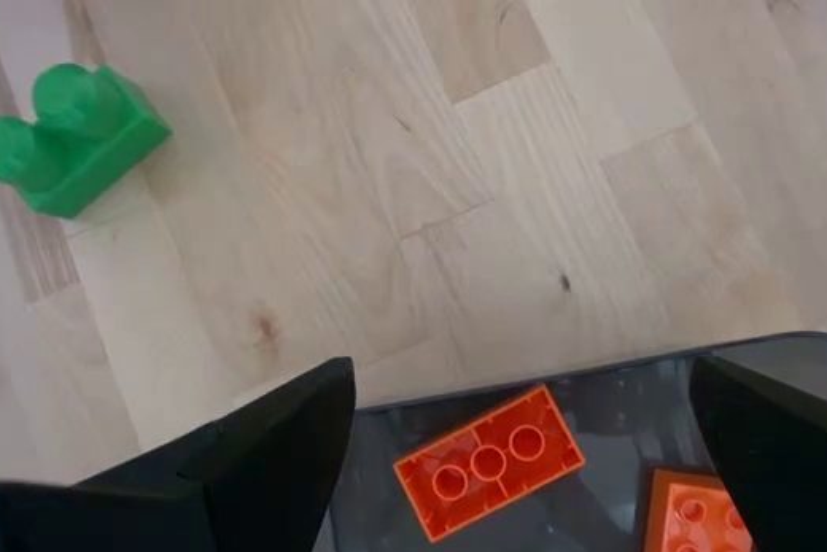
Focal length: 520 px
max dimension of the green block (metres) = 0.063
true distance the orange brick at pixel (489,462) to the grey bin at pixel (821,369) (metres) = 0.137
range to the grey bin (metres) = 0.203
